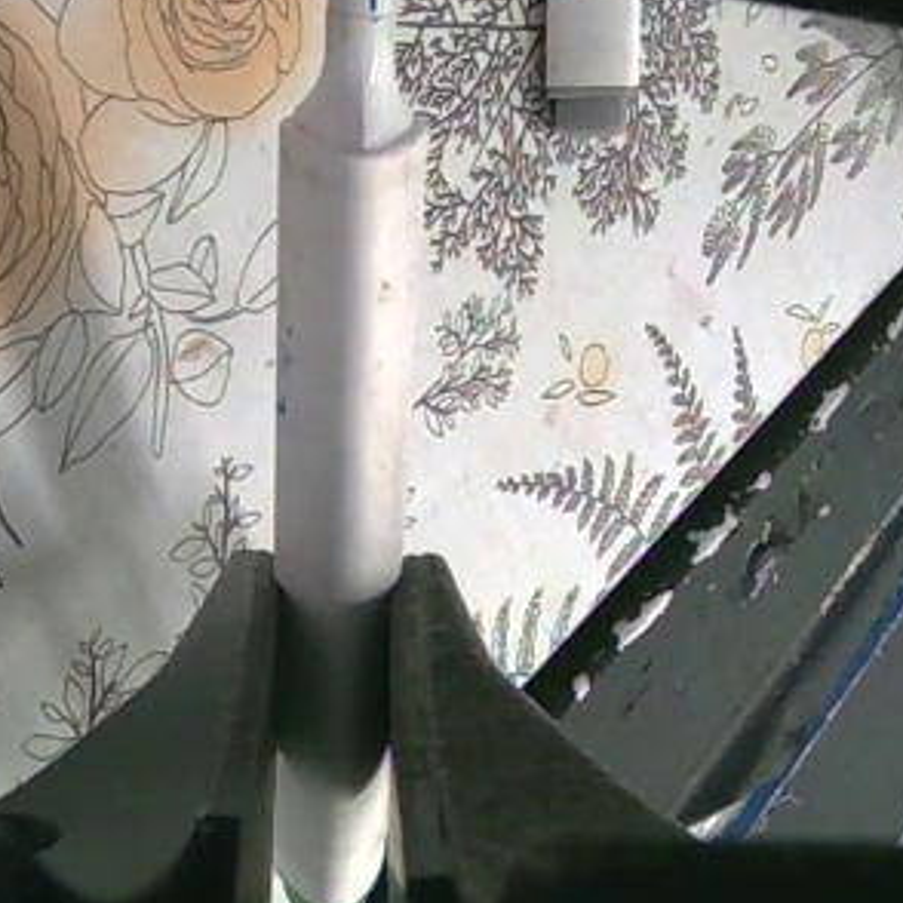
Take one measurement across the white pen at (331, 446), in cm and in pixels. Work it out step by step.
Physical span ≈ 1.1 cm
Edge pixels: (278, 446), (404, 447)
Span in pixels = sqrt((404 - 278)^2 + (447 - 446)^2) = 126 px
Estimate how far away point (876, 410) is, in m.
0.286
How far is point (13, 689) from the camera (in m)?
0.145
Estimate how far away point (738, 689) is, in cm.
25.7
